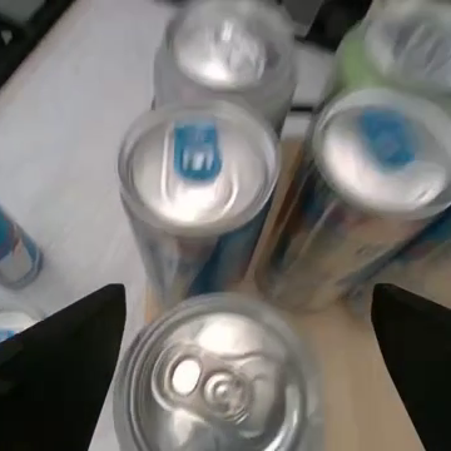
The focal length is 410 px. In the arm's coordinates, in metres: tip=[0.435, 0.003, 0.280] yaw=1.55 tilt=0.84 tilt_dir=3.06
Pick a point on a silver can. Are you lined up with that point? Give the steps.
Silver can: at (219, 375)
Going straight down, the gripper lands at: (239, 313)
Error right in the image: about -0.006 m
Error up in the image: about -0.017 m
Image right, in the arm's axes = (cos(yaw), sin(yaw)) = (cos(1.55), sin(1.55)) = (0.021, 1.000)
Image up, in the arm's axes = (-sin(yaw), cos(yaw)) = (-1.000, 0.021)
Move = error right * image right + error up * image up = -0.006 * (0.021, 1.000) + (-0.017) * (-1.000, 0.021) = (0.017, -0.006) m
New position = tip + move = (0.435, 0.003) + (0.017, -0.006) = (0.452, -0.003) m
Length of the move = sqrt(0.017^2 + (-0.006)^2) = 0.018 m
Lined up (within 0.02 m)? 0.018 < 0.02, so yes
